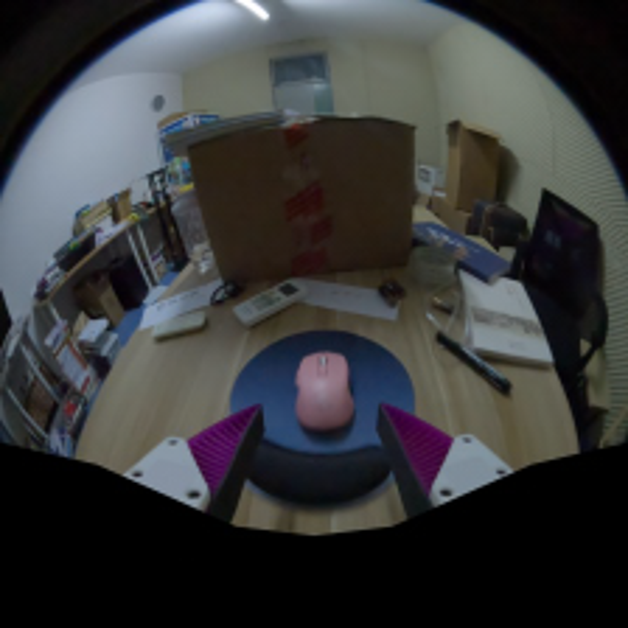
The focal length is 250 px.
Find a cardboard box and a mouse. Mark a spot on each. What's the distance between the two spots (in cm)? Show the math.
Cardboard box: at (326, 194), depth ≈ 40.8 cm
Mouse: at (323, 399), depth ≈ 24.8 cm
Gap across the image ≈ 30.5 cm
Depth gap = 40.8 − 24.8 = 16.0 cm
Straight-line distance = √(gap across the image² + depth gap²) = √(30.5² + 16.0²) = 34.4 cm
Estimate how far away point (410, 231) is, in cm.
45.9
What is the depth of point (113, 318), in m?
1.705
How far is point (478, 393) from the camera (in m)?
0.257
